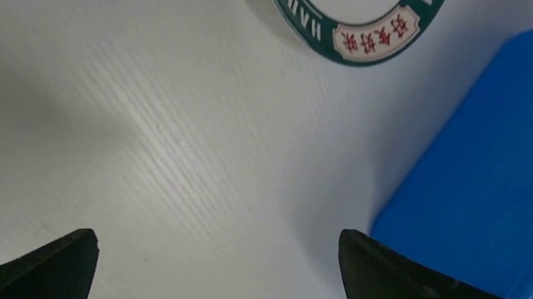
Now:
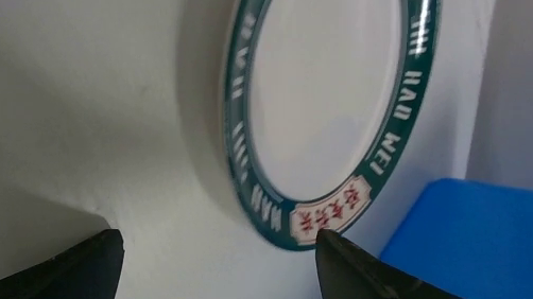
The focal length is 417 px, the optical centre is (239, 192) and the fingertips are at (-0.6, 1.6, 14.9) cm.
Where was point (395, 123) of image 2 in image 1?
out of view
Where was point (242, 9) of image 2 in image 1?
out of view
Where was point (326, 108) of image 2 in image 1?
out of view
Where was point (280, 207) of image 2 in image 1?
[320, 22]
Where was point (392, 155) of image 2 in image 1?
out of view
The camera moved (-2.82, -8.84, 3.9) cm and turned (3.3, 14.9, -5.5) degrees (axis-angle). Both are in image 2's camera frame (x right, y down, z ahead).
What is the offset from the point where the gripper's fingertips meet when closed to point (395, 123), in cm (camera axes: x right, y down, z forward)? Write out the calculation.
Match in image 1: out of view, so can't triangulate
Depth ≈ 26.3 cm
Right of the camera = (x − centre x) × depth ÷ focal length = (395 − 239) × 26.3 ÷ 417 = 9.8 cm
Down from the camera = (y − centre y) × depth ÷ focal length = (123 − 192) × 26.3 ÷ 417 = -4.4 cm
From the fingertips = (right, down, depth) − fingertips = (9.8, -4.4, 26.3) − (-0.6, 1.6, 14.9) = (10.4, -6.0, 11.4) cm
If I closed now, would that point be between the fingertips? no
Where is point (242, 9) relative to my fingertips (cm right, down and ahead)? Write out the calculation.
Match in image 1: out of view, so can't triangulate
Depth ≈ 14.3 cm
Right of the camera = (x − centre x) × depth ÷ focal length = (242 − 239) × 14.3 ÷ 417 = 0.1 cm
Down from the camera = (y − centre y) × depth ÷ focal length = (9 − 192) × 14.3 ÷ 417 = -6.3 cm
From the fingertips = (right, down, depth) − fingertips = (0.1, -6.3, 14.3) − (-0.6, 1.6, 14.9) = (0.7, -7.9, -0.6) cm
If I closed now, would that point be between the fingertips? no
